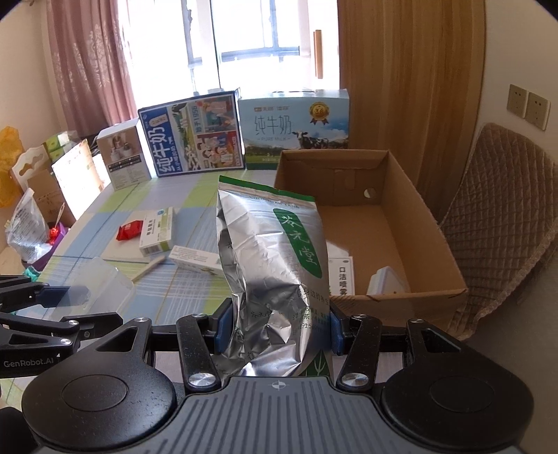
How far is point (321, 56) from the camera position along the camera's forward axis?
0.830 m

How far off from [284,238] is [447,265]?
22.8 centimetres

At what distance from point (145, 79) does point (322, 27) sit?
1.246m

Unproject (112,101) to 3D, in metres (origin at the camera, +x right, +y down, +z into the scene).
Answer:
(-1.080, -0.914, 1.267)

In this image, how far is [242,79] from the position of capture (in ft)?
8.368

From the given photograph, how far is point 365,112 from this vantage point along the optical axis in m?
0.670

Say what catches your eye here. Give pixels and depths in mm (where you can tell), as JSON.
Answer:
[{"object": "silver foil tea bag", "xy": [275, 276], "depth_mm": 116}, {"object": "quilted chair", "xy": [502, 224], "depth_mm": 511}, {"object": "box", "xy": [401, 297], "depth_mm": 217}, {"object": "clear tray", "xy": [101, 286]}]

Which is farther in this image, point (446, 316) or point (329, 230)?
point (329, 230)

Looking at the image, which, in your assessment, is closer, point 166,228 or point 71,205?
point 166,228

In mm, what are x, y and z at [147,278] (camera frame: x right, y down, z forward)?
(-241, 68, 434)

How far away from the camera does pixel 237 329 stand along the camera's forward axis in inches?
4.60

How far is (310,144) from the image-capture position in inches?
24.30

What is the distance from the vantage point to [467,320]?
61.5cm

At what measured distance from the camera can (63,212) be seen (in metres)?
1.002

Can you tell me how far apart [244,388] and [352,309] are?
19.5cm

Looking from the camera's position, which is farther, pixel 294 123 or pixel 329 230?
pixel 294 123

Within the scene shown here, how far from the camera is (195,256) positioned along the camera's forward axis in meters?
0.413

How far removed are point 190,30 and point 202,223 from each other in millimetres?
2632
